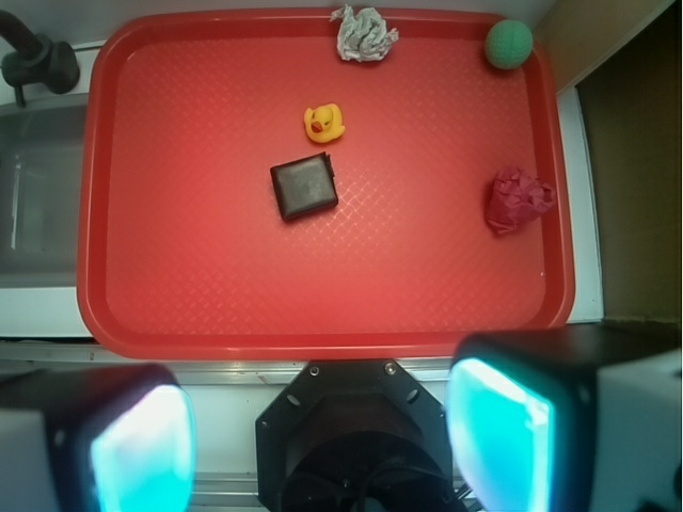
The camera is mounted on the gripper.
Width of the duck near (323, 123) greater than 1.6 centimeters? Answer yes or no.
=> yes
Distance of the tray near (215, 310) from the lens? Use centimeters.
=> roughly 28.9 centimeters
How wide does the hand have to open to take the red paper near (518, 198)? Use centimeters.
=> roughly 4.9 centimeters
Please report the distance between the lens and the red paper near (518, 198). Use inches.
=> roughly 10.4 inches
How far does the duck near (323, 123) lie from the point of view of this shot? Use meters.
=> roughly 0.280 meters
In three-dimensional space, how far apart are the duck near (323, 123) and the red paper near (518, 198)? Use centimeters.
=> roughly 16.3 centimeters
